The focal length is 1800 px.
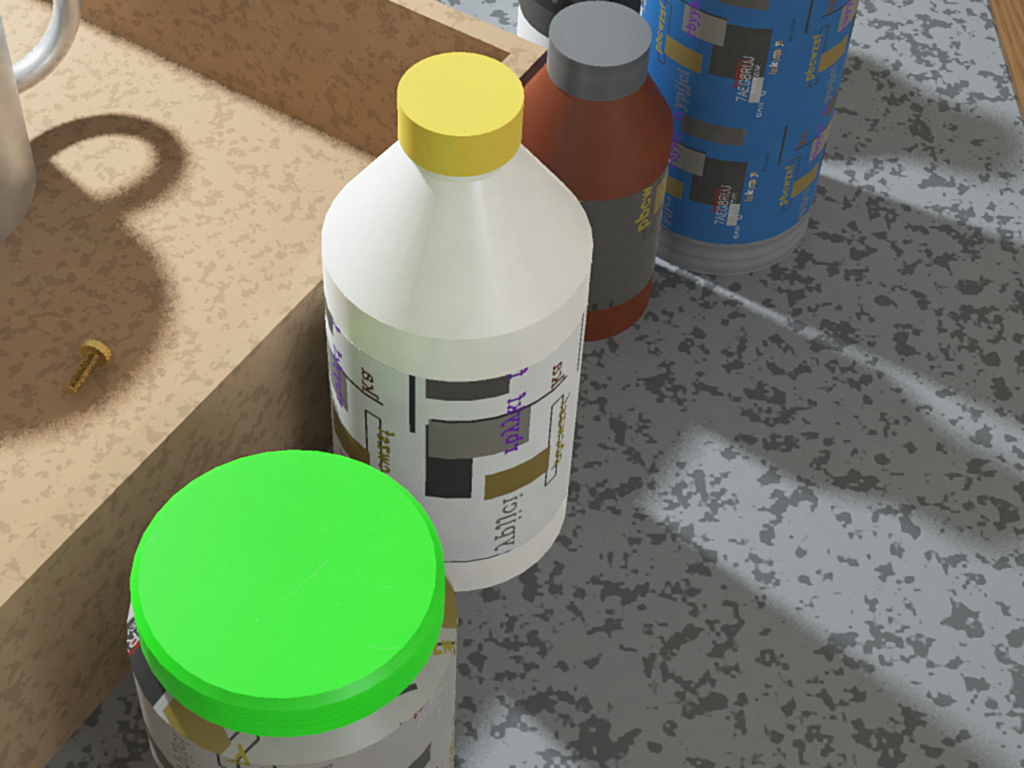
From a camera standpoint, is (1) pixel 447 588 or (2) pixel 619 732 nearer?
(1) pixel 447 588

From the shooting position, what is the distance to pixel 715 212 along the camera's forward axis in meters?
0.59

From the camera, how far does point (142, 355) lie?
576 mm

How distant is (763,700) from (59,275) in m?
0.27

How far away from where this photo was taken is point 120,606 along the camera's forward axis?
48.3 cm

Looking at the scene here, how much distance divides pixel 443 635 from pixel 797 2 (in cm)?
22.9

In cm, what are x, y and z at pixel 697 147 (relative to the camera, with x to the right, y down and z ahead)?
(5.9, -7.5, 57.3)

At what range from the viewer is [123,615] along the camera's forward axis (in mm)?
487

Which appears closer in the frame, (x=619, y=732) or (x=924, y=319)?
(x=619, y=732)

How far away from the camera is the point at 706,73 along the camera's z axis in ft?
1.80

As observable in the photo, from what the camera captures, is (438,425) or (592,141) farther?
(592,141)

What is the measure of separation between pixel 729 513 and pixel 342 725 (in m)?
0.20

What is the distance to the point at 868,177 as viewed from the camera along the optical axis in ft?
2.12

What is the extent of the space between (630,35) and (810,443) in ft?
0.46

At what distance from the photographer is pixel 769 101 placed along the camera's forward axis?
55.5 cm

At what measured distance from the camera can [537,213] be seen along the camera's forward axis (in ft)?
1.46

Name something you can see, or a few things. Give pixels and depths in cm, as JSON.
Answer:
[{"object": "bolt", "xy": [91, 359], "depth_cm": 56.7}, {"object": "bottle", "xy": [605, 149], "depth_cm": 53.2}]

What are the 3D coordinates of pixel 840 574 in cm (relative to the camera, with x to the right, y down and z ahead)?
(9.8, 5.7, 53.6)
